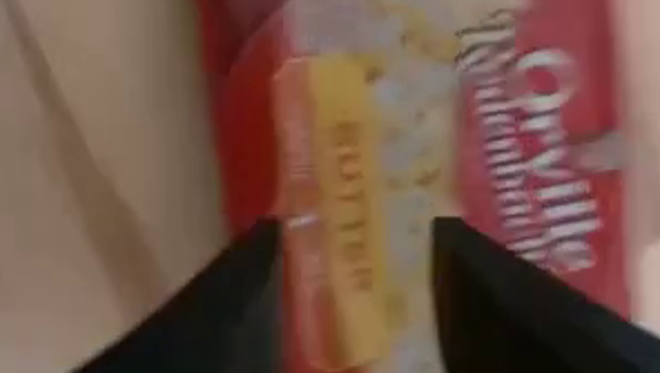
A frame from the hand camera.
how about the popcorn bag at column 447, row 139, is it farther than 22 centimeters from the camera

No.

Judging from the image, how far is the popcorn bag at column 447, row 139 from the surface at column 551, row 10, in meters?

Approx. 0.04 meters.

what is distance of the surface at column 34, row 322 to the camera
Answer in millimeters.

Approx. 135 millimeters.

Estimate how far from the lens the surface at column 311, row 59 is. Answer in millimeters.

Approx. 134 millimeters.

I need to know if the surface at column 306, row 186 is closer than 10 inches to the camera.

Yes.

